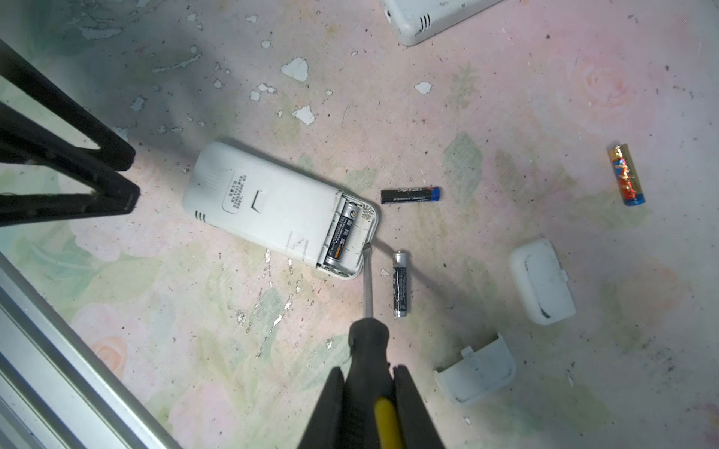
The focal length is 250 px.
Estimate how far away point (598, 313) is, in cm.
18.6
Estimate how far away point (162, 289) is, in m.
0.189
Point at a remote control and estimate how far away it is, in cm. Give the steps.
Pixel: (268, 202)
Edge pixels: (191, 172), (367, 245)
Size in the image = √((367 − 191)² + (245 − 172)²) = 191 px
True size ≈ 13.4 cm
Distance = focal length × true size / size in the image = 250 × 13.4 / 191 = 17.5 cm
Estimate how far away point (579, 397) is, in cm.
18.2
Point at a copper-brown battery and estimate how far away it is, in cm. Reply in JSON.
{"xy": [626, 175], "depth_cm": 18.5}
